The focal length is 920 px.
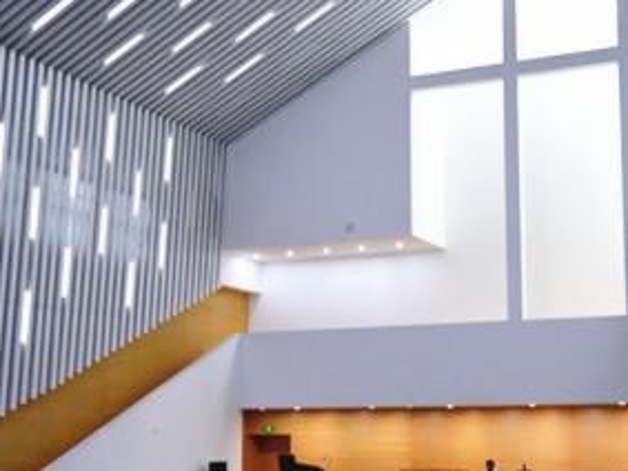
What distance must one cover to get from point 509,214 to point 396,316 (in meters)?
3.52

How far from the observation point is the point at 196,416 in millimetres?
18641

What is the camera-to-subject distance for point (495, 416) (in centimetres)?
1884

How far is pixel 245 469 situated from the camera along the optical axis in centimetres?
2040

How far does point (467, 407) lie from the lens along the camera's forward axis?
62.5ft

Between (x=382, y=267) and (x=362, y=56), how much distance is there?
179 inches

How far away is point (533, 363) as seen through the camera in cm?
1712

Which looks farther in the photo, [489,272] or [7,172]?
[489,272]

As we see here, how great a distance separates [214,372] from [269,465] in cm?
292

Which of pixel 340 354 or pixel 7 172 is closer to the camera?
pixel 7 172

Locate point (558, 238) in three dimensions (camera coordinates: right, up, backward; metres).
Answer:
(5.08, -0.06, -18.84)

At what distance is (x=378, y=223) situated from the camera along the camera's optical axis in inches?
739

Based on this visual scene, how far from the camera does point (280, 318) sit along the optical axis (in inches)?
833

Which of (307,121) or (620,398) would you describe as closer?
(620,398)

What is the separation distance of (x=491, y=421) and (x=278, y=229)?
6.07 meters

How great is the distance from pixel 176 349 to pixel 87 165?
4496mm

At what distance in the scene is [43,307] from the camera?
52.3 feet

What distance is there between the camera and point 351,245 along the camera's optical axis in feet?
64.5

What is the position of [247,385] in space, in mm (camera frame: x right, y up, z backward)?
(-1413, -3229, -19962)

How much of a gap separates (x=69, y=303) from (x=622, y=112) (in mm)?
10606

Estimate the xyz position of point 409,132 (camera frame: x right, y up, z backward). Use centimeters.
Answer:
(197, 211, -1900)
